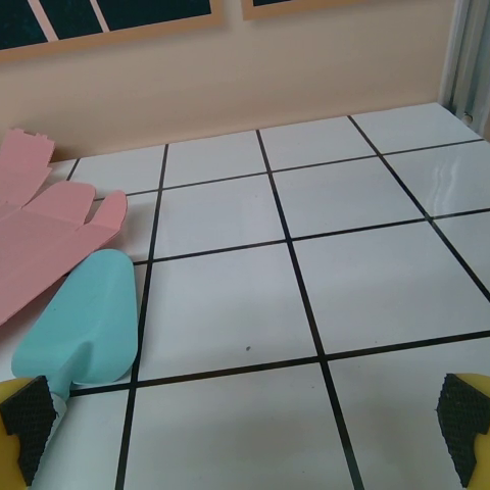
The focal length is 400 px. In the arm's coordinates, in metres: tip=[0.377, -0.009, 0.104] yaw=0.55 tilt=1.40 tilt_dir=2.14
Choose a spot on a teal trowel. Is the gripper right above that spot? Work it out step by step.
Teal trowel: pixel (84, 322)
Where the gripper would land: below the picture
Gap right in the picture ≈ -0.101 m
Gap up in the picture ≈ 0.107 m
Picture right, in the arm's axes = (cos(yaw), sin(yaw)) = (cos(0.55), sin(0.55)) = (0.853, 0.523)
Picture up, in the arm's axes = (-sin(yaw), cos(yaw)) = (-0.523, 0.853)
Move = gap right * picture right + gap up * picture up = -0.101 * (0.853, 0.523) + 0.107 * (-0.523, 0.853) = (-0.142, 0.038) m
Goal = tip + move = (0.377, -0.009) + (-0.142, 0.038) = (0.235, 0.029) m
Distance to move = sqrt((-0.142)^2 + 0.038^2) = 0.147 m
Lined up (within 0.02 m)? 0.147 >= 0.02, so no
